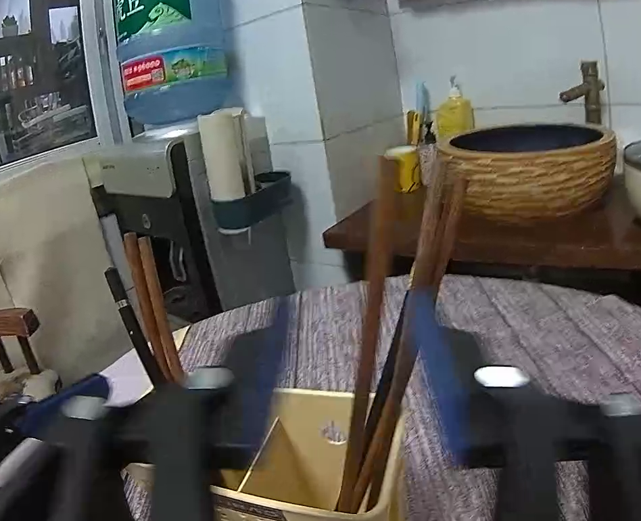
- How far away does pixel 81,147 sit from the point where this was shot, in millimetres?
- 911 millimetres
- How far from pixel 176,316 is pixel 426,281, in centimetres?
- 90.0 centimetres
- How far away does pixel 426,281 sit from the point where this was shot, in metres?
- 0.168 metres
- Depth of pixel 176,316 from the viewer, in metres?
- 0.967 metres
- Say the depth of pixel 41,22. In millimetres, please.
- 774 millimetres
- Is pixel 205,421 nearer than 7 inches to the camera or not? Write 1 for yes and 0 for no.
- 1
